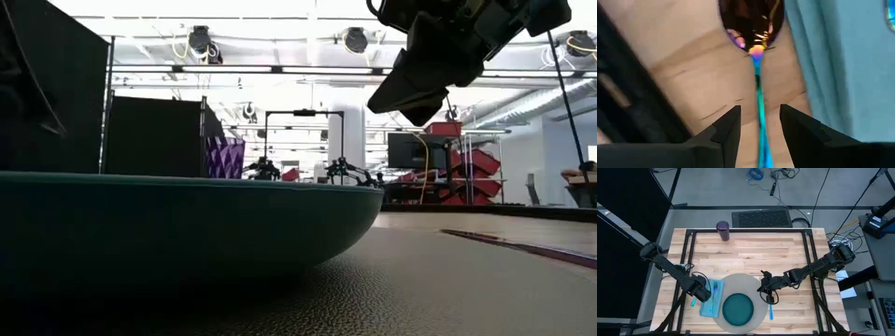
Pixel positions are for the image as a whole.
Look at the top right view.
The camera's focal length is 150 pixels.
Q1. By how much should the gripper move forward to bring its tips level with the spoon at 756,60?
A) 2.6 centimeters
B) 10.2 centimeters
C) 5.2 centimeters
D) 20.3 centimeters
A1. A)

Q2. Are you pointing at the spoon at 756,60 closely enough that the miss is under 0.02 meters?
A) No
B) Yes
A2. A)

